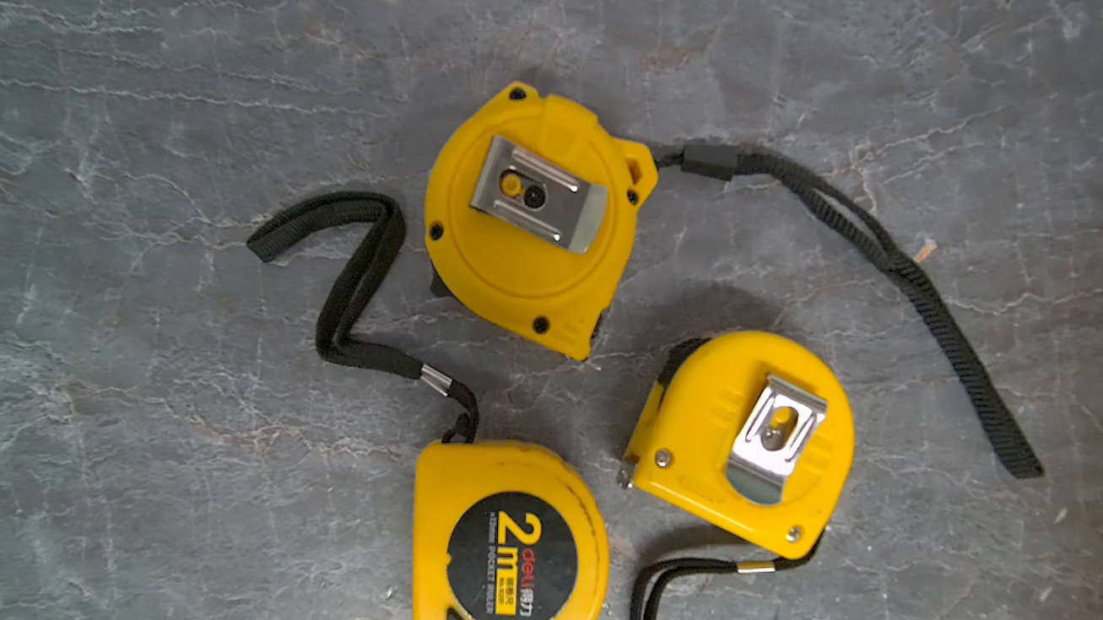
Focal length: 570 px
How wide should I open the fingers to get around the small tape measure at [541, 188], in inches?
2.3 inches
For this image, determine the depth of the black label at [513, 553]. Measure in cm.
15.4 centimetres
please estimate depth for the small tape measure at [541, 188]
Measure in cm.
15.1 centimetres
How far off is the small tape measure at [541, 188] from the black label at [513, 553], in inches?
3.6 inches
